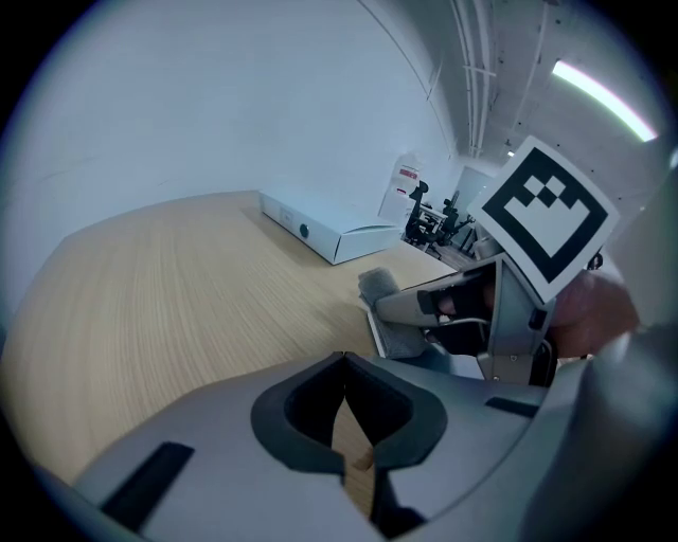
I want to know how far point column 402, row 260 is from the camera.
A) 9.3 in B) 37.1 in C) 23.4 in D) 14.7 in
D)
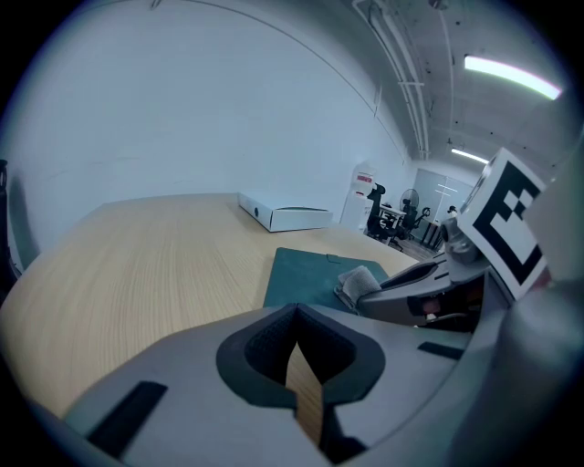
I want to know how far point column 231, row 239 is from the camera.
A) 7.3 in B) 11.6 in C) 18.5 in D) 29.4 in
B)
